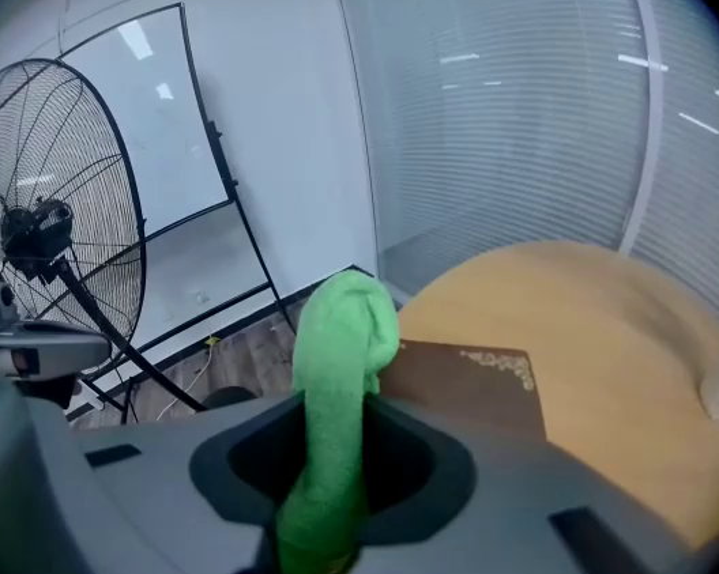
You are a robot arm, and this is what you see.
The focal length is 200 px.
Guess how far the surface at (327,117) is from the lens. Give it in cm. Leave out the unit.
101.0
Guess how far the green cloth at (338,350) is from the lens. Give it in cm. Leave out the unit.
9.2
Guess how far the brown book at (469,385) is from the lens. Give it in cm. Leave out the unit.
11.7
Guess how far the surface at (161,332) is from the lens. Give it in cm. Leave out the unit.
95.2
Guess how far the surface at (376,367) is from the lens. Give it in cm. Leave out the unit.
10.1
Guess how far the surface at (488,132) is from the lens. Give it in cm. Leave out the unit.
51.5
